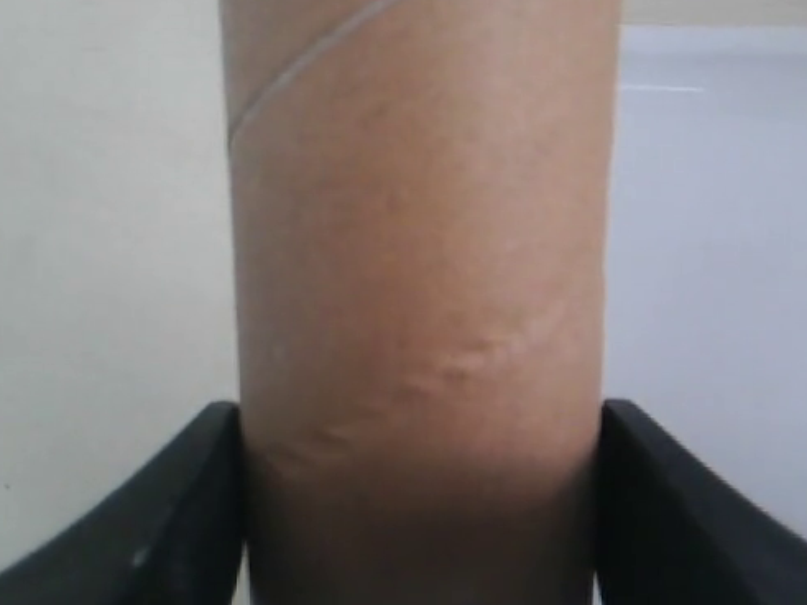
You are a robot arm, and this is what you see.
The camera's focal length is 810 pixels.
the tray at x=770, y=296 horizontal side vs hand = right
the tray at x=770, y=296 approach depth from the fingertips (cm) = 6.1
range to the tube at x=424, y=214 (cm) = 8.0
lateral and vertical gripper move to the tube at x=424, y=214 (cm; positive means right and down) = 0.1, -4.7
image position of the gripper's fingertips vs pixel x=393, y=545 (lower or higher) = higher
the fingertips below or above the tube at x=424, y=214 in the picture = below
